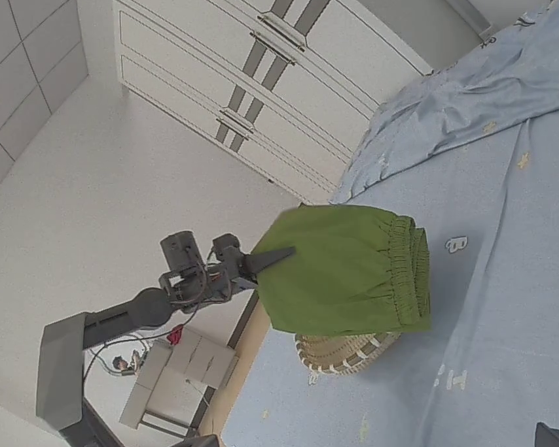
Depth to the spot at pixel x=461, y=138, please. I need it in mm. 714
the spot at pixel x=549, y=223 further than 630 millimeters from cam No
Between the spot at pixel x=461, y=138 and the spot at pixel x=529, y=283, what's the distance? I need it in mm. 472
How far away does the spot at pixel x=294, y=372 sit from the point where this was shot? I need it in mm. 819
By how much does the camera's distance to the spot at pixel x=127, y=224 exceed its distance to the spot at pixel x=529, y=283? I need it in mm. 3046
